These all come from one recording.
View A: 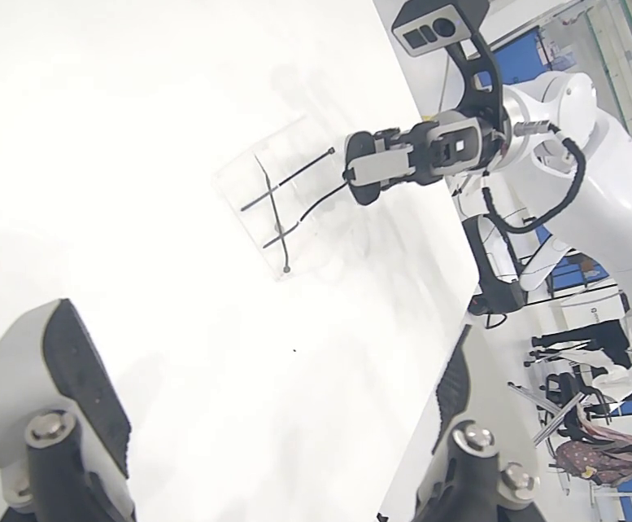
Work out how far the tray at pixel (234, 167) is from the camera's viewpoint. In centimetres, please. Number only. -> 29.0
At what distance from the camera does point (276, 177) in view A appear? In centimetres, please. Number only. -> 33.2
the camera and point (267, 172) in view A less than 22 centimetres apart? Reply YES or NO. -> NO.
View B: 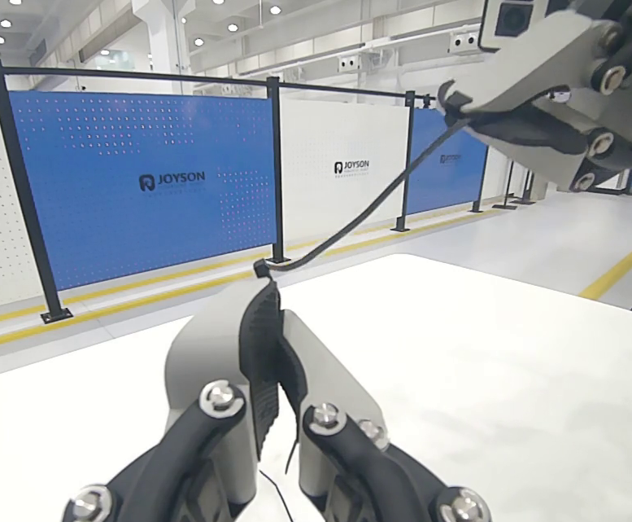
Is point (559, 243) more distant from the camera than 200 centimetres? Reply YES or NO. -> YES.
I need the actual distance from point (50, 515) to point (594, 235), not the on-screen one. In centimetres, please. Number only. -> 399.1
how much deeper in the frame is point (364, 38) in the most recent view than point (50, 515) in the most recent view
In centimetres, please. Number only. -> 548.3
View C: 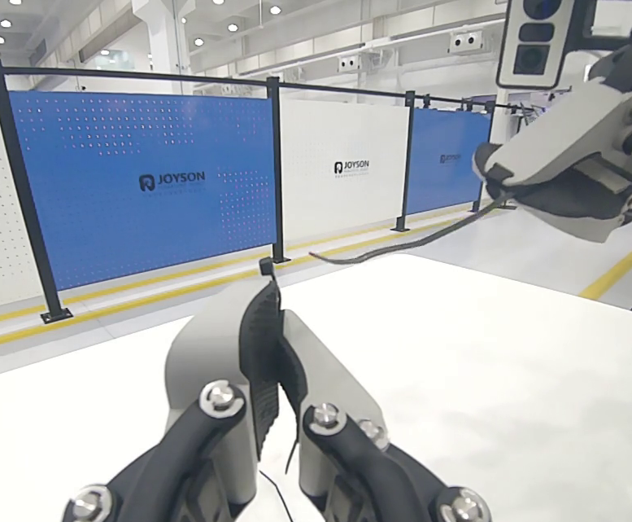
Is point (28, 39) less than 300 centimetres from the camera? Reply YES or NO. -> NO.
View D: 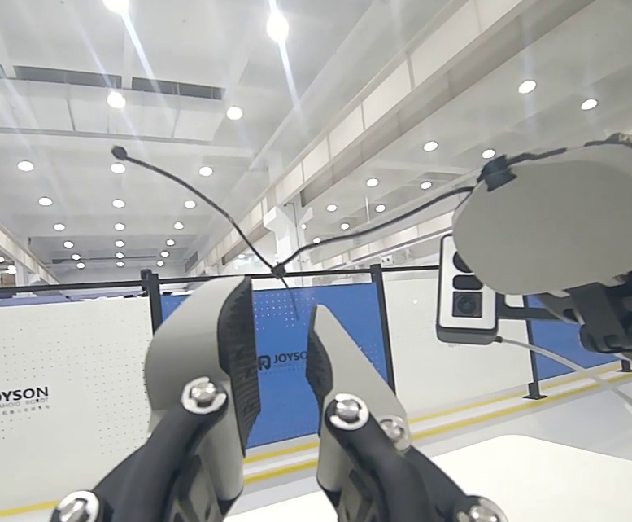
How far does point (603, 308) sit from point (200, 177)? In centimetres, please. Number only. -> 594.1
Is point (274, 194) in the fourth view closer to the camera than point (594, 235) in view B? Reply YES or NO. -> NO.
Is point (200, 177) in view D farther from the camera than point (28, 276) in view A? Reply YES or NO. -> YES.
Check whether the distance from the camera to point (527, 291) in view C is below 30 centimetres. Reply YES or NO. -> NO.
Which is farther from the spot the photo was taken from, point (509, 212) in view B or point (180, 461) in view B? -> point (509, 212) in view B
